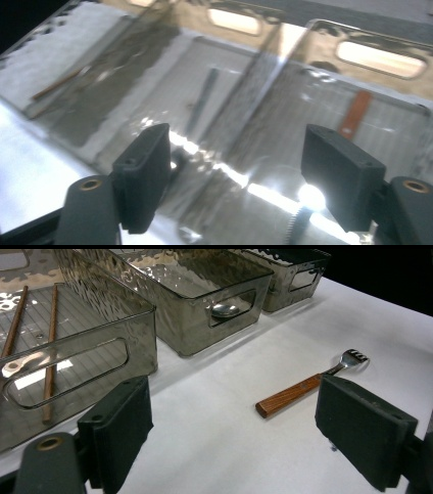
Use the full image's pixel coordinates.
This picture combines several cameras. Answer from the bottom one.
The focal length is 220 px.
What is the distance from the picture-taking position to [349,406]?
0.252 ft

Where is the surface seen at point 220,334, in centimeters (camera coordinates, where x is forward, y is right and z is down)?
(28.3, 0.4, -4.8)

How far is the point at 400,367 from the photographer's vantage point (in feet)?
1.007

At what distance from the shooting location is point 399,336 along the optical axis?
370 mm

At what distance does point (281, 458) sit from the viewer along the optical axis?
7.45 inches

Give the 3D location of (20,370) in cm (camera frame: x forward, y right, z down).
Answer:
(13.8, -12.3, -0.1)

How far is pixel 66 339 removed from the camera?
0.486 ft

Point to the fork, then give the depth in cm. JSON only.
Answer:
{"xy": [308, 385], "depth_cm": 24.3}

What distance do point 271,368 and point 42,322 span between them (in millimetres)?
290

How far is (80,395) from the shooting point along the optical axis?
0.184 m

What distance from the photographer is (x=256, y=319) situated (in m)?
0.334

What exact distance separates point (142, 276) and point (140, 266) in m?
0.219

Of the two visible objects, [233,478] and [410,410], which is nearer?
[233,478]

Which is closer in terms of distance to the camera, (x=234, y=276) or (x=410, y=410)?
(x=410, y=410)

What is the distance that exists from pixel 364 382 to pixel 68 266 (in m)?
0.428

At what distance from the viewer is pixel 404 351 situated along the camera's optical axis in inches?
13.30

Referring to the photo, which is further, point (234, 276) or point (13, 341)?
point (234, 276)

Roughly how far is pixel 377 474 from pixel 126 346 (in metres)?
0.185
